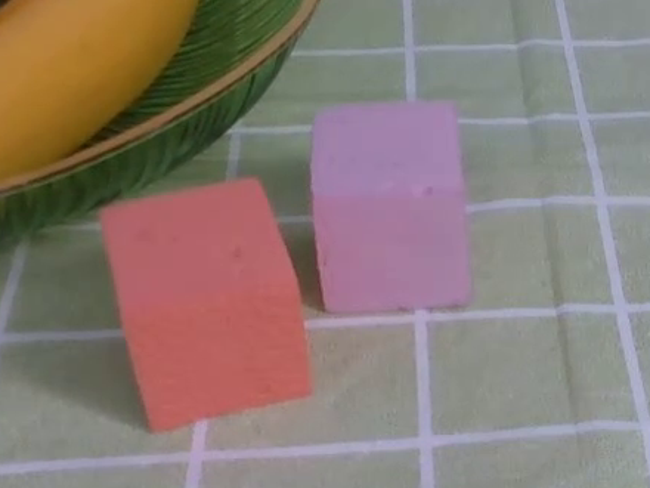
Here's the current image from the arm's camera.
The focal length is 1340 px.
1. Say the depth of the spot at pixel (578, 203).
Maybe 339 millimeters.
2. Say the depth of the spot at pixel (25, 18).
Maybe 359 millimeters.
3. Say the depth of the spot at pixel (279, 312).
Maybe 281 millimeters.
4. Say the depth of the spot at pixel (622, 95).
Maybe 375 millimeters.
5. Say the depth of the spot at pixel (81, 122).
Maybe 360 millimeters.
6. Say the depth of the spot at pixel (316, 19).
Maybe 421 millimeters.
